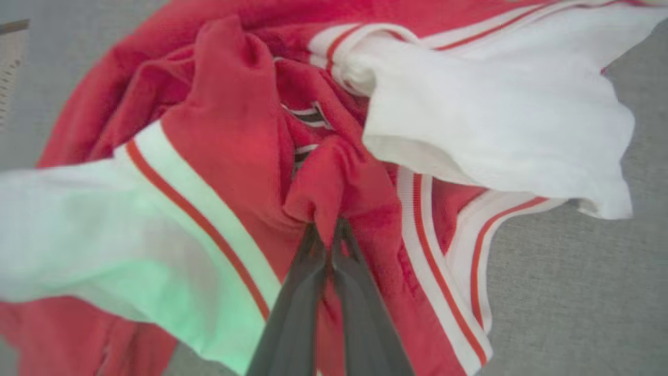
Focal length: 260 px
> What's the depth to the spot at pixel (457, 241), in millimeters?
about 112 mm
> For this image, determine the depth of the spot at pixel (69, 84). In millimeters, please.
about 137 mm
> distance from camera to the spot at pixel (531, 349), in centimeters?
about 12.3 cm
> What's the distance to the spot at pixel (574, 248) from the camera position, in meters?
about 0.124 m
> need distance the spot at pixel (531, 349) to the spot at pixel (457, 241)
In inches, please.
about 3.0 in
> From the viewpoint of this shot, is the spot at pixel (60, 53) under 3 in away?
no
